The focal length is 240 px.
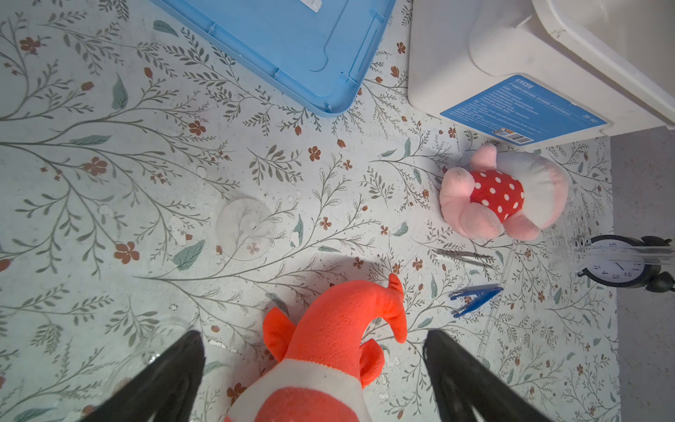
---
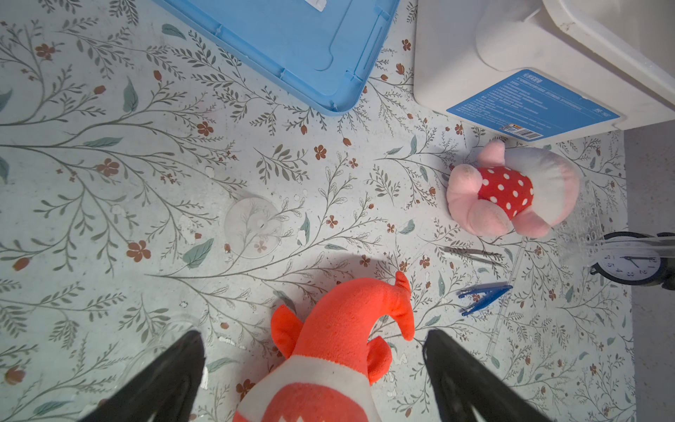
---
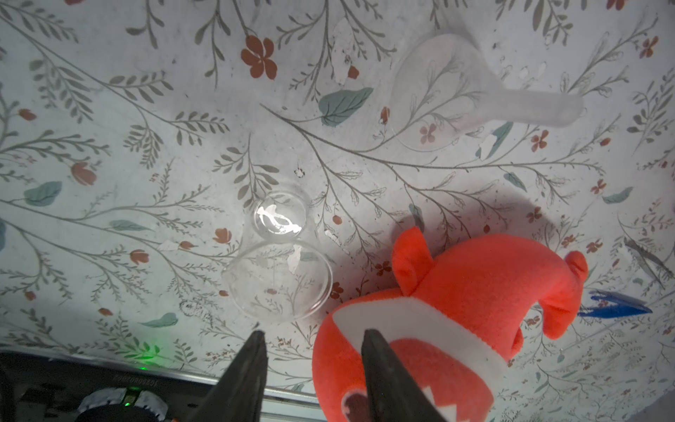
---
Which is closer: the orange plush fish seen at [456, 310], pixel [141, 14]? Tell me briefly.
The closer one is pixel [141, 14].
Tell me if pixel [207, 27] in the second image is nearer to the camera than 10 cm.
no
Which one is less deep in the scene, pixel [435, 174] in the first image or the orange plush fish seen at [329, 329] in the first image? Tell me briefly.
The orange plush fish seen at [329, 329] in the first image is nearer.
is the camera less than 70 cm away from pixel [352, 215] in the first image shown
yes
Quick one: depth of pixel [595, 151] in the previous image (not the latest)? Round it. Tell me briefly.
About 49 cm from the camera.
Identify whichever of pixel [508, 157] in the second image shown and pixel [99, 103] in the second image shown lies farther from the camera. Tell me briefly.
Pixel [508, 157] in the second image shown, I'd say.
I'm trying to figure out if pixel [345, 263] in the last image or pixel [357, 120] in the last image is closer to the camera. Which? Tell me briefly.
Pixel [357, 120] in the last image sits closer.
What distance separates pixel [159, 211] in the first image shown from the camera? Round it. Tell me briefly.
It's 22 cm away.
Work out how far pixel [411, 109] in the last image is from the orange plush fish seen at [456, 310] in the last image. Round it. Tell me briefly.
I'd say 12 cm.
